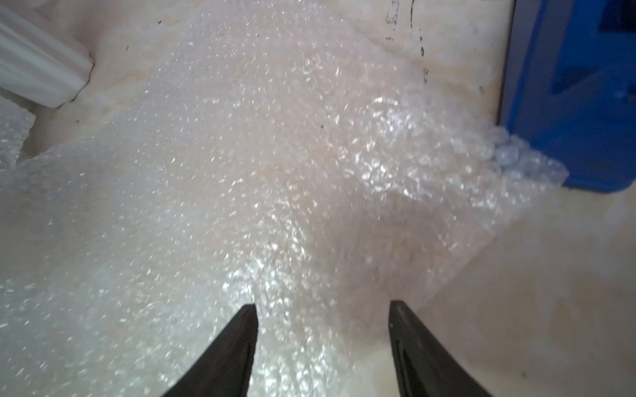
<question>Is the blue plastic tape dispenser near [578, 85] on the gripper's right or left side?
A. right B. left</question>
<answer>A.</answer>
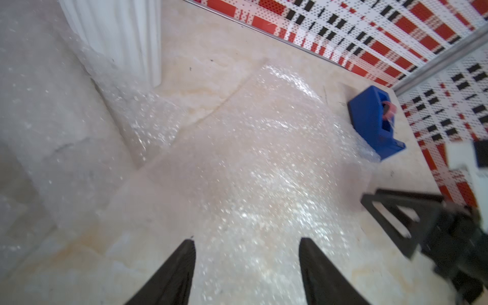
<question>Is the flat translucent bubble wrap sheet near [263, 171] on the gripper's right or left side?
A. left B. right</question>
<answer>B.</answer>
